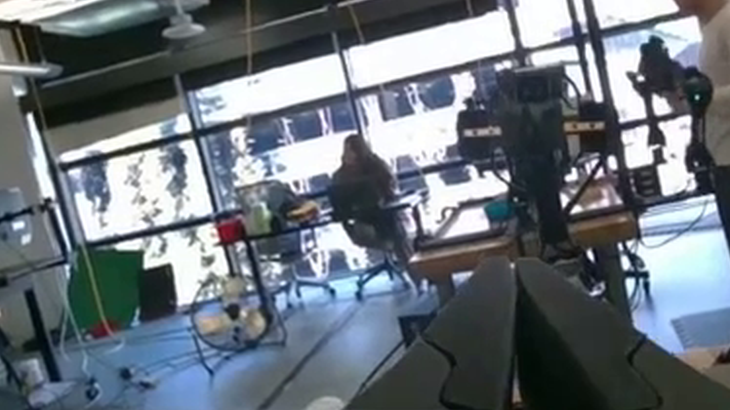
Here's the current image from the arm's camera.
**depth check: the spot at pixel (182, 328) beyond the spot at pixel (475, 45)? Answer yes or no.**
Yes

**how much further back is the spot at pixel (291, 73) compared to the spot at pixel (463, 260)
Use m.**
2.83 m

**Distance between the spot at pixel (475, 45) and the spot at pixel (676, 330) please
Use m.**
2.47 m

**Which is farther away in this picture, the spot at pixel (676, 330) or the spot at pixel (293, 164)?**
The spot at pixel (293, 164)

